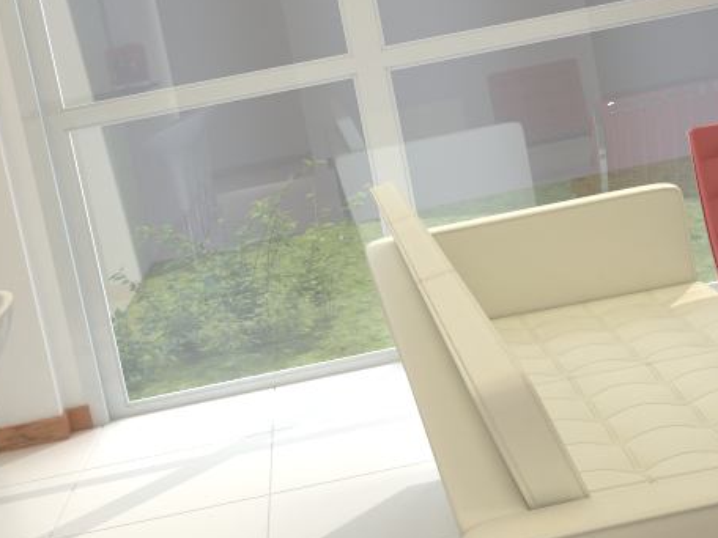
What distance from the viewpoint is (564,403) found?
324 centimetres

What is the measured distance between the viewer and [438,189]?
567 centimetres

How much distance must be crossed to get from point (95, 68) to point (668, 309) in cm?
264

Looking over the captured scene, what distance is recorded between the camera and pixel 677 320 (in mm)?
3810

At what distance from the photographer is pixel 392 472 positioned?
173 inches

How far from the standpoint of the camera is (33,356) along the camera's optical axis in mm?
5541

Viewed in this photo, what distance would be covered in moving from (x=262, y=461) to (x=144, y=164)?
144cm

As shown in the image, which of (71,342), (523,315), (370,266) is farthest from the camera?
(71,342)

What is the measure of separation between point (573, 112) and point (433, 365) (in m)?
3.20

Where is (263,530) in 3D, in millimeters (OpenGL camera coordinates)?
(-276, -761, -4128)

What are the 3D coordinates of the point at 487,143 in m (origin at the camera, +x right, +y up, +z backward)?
(0.52, 0.51, -5.64)

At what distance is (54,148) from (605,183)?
2229 millimetres

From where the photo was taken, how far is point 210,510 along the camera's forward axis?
14.5 feet

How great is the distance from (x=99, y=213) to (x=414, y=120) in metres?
1.32

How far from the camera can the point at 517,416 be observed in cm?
181

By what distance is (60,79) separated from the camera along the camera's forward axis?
217 inches

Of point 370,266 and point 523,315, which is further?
point 523,315

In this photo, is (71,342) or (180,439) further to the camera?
(71,342)

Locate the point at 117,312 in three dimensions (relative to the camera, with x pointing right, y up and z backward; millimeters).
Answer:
(-975, -172, -5688)

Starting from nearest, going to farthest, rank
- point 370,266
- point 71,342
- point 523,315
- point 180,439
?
point 370,266 < point 523,315 < point 180,439 < point 71,342

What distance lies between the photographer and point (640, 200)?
13.7ft

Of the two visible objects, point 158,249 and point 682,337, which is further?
point 158,249

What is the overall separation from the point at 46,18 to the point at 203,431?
5.68ft
